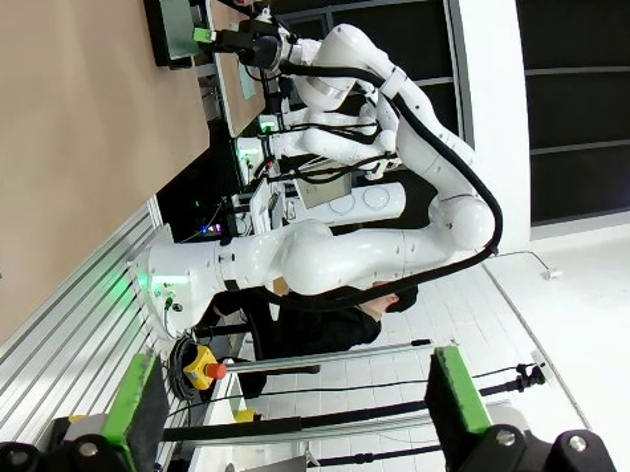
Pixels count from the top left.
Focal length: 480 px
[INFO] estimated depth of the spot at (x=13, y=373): 51.0cm
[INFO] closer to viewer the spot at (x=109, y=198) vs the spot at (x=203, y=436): the spot at (x=109, y=198)
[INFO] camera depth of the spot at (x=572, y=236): 508.4cm
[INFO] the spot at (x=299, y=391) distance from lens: 339.5cm
